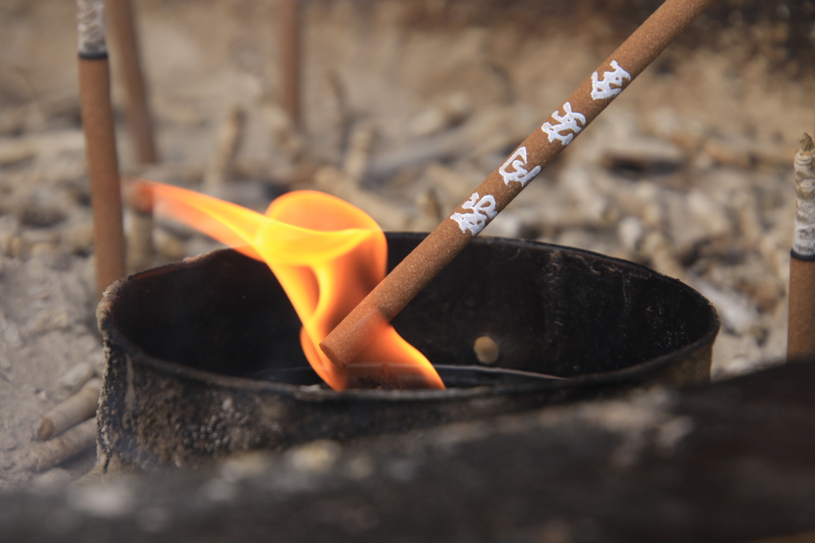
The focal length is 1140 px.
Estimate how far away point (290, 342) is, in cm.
20.0
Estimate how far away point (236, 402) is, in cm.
14.1
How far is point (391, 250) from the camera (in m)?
0.192
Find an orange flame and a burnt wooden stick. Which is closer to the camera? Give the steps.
Orange flame: at (313, 273), depth ~ 18.7 cm
Burnt wooden stick: at (62, 447), depth ~ 21.2 cm
Depths: 18.7 < 21.2
Closer to the camera: orange flame
